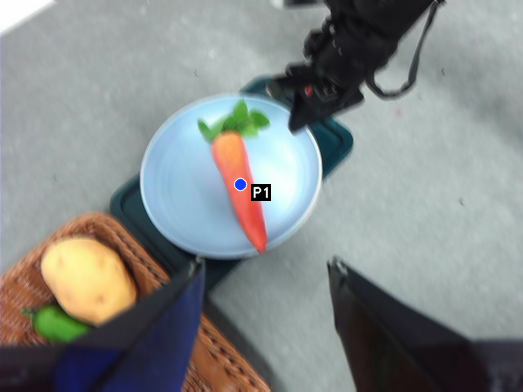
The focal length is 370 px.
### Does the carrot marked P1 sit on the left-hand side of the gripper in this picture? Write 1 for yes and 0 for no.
1

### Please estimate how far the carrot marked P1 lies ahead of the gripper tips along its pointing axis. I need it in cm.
26.8 centimeters

